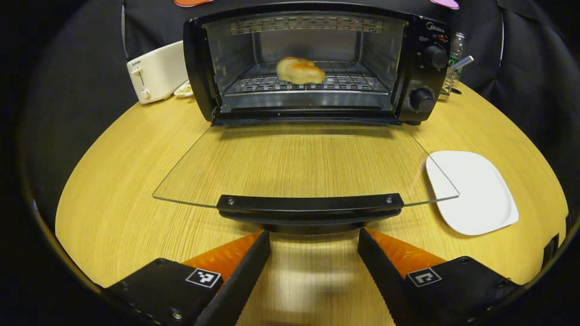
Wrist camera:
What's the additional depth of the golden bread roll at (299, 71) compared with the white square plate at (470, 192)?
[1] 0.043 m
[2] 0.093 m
[2] 0.093 m
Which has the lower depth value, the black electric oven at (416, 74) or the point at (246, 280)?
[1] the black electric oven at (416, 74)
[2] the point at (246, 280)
[2] the point at (246, 280)
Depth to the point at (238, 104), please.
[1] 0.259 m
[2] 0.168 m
[1] 0.259 m
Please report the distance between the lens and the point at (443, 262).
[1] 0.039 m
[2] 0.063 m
[2] 0.063 m
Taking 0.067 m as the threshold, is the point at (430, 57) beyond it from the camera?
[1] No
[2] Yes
[2] Yes
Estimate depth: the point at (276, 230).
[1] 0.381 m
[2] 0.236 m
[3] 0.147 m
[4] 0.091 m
[3] 0.147 m
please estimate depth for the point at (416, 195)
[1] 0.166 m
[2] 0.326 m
[1] 0.166 m
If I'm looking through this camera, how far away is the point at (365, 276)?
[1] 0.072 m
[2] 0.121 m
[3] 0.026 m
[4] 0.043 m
[2] 0.121 m
